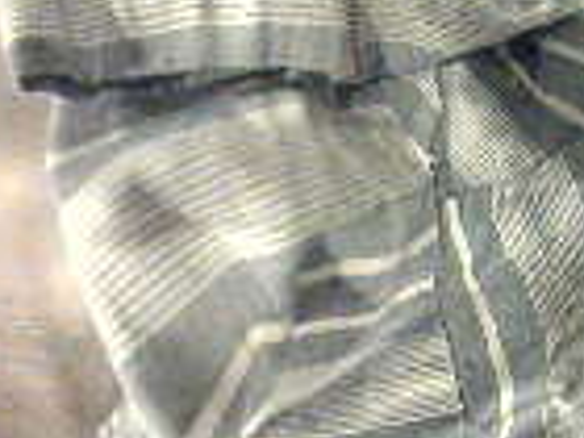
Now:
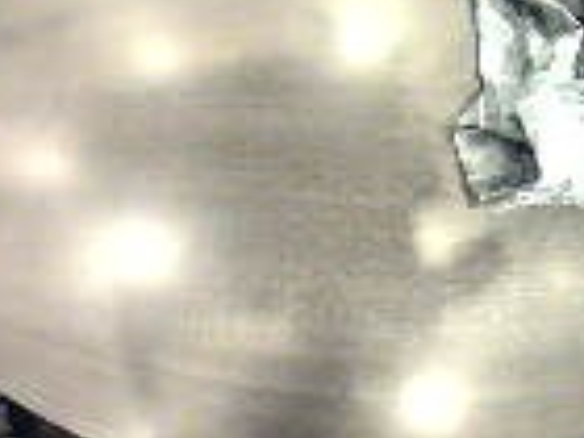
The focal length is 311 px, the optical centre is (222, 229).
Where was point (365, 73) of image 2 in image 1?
[83, 306]
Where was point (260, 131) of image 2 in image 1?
[11, 380]
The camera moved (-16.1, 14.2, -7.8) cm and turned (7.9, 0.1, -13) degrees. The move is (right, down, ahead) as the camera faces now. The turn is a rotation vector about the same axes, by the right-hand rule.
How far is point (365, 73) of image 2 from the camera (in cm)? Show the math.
Same point in image 1: (83, 306)
Lens distortion: too large to triangulate
Estimated depth: about 19.0 cm
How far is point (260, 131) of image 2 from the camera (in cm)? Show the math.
Same point in image 1: (11, 380)
Lens distortion: too large to triangulate
Estimated depth: about 20.8 cm
